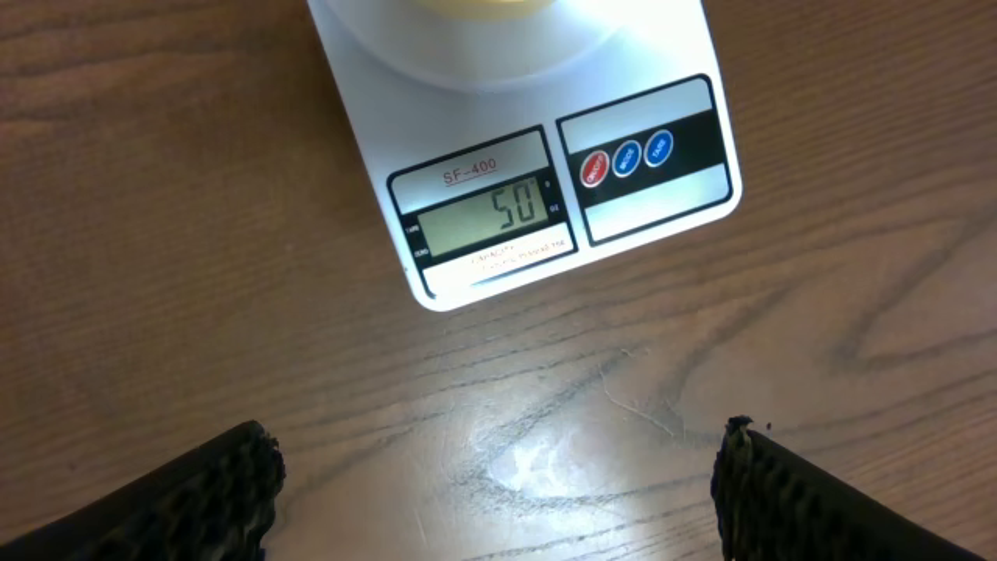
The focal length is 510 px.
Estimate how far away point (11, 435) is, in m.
0.223
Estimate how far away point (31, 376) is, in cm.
22.1
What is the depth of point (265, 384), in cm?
22.9
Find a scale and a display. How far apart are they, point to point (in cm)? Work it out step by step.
Scale: at (541, 122), depth ≈ 20.5 cm
Display: at (503, 211), depth ≈ 21.1 cm
Offset across the image ≈ 3.8 cm
Depth offset = 21.1 - 20.5 = 0.6 cm
Total distance = √(offset across the image² + depth offset²) = √(3.8² + 0.6²) = 3.8 cm
